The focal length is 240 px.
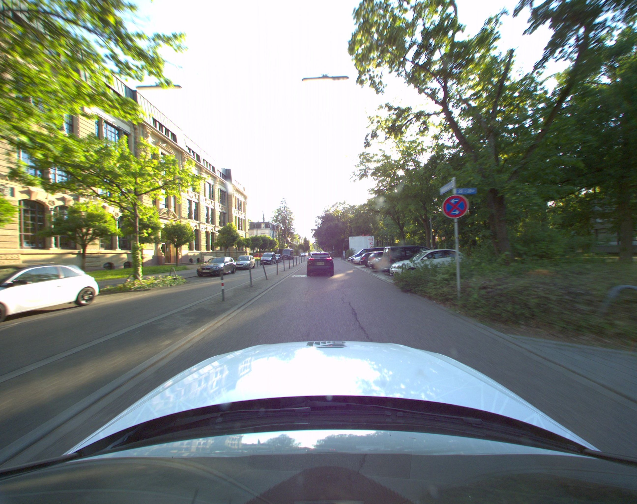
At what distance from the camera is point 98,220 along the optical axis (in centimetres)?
1596

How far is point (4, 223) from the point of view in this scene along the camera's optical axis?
10.7 m

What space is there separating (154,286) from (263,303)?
26.1 ft

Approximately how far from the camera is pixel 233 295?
876 cm

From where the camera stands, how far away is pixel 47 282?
688 cm

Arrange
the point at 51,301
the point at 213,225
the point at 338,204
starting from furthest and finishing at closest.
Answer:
the point at 338,204 → the point at 213,225 → the point at 51,301

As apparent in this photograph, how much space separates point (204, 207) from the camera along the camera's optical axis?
41735mm

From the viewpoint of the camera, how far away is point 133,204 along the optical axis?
11611mm

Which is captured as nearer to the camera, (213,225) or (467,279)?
(467,279)

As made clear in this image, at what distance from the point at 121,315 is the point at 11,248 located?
17940 mm

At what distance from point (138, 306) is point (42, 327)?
83.9 inches

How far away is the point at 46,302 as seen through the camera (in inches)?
268

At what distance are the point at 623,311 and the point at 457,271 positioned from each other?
3.66m

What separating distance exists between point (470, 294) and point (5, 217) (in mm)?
18960

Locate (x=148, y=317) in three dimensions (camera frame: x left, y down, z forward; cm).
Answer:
(446, 169, 609)

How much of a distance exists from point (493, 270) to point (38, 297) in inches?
521

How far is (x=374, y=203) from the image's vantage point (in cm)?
2522

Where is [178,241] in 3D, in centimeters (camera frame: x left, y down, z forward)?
(1496, -98, 2472)

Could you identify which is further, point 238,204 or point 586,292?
point 238,204

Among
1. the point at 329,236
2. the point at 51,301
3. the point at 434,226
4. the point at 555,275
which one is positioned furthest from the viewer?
the point at 329,236

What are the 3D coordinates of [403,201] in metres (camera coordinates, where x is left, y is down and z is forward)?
(-5.82, -3.47, 17.19)

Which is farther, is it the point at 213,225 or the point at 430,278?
the point at 213,225

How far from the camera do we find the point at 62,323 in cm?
584
